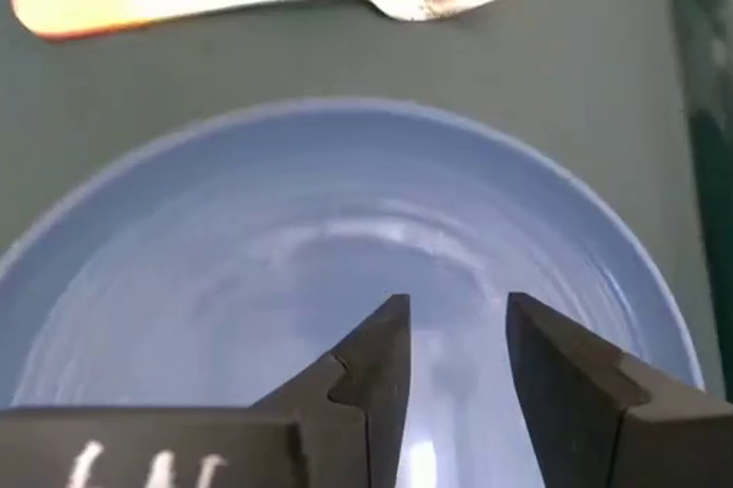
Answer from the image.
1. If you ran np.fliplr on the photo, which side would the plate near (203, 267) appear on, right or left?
Right
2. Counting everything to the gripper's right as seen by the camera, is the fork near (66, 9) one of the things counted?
No
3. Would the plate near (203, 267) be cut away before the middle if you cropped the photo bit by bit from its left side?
Yes
